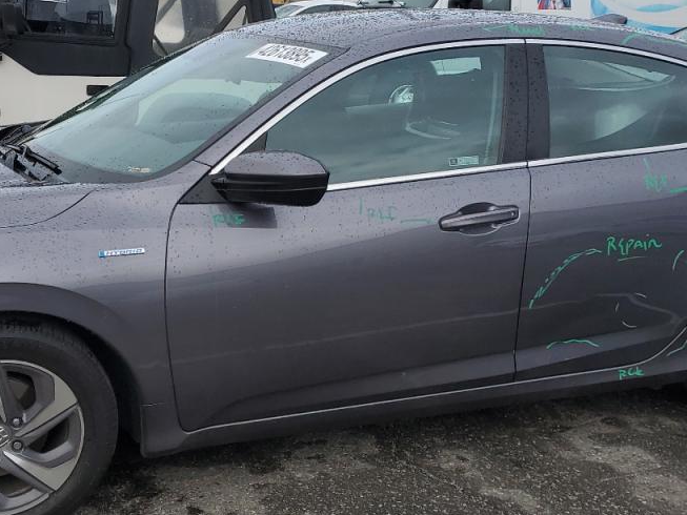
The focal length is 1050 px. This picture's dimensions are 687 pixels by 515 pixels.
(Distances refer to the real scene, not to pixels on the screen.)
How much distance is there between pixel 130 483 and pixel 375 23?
1.90m

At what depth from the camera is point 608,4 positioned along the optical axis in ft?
43.2

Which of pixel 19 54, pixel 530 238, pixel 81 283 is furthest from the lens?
pixel 19 54

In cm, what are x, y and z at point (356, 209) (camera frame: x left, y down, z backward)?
(-4, -16, -346)

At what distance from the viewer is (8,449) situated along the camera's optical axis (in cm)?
309

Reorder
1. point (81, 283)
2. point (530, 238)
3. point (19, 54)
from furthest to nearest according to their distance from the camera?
point (19, 54) > point (530, 238) > point (81, 283)

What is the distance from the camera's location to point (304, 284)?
3.34m

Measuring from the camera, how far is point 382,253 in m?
3.46

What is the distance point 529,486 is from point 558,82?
4.83 ft

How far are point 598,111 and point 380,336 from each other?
4.04ft

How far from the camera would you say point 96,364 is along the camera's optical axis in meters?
3.15

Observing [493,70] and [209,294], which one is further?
[493,70]

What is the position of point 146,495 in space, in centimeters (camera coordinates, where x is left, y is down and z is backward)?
(68, 82, -354)

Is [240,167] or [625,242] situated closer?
[240,167]

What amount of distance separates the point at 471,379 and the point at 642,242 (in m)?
0.82

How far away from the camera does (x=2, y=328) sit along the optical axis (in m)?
3.02

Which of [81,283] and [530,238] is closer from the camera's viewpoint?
[81,283]

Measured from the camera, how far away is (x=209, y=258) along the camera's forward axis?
3243 mm

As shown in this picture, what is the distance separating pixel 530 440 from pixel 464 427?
27 centimetres

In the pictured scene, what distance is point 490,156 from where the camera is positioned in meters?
3.74

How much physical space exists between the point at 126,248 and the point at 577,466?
6.34ft

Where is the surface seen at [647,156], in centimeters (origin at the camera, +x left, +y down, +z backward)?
(-112, -37, -401)

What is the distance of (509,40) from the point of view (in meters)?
3.90
